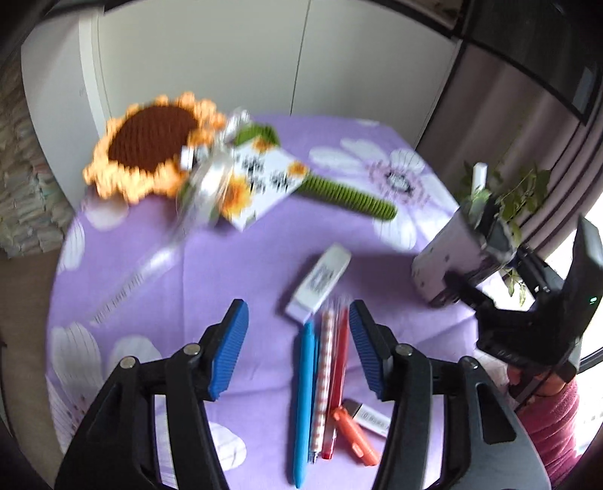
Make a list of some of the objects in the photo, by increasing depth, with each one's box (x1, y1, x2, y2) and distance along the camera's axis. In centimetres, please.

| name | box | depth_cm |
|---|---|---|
| white eraser | [343, 399, 391, 438] | 13.5 |
| white eraser | [471, 162, 488, 194] | 13.6 |
| blue pen | [293, 320, 315, 488] | 14.5 |
| red pen | [321, 303, 349, 459] | 16.2 |
| checkered pen | [310, 302, 337, 463] | 17.7 |
| white eraser | [285, 243, 351, 324] | 18.9 |
| crochet sunflower | [83, 92, 226, 204] | 20.1 |
| white eraser | [179, 146, 194, 171] | 21.3 |
| white sunflower card | [222, 137, 308, 231] | 23.7 |

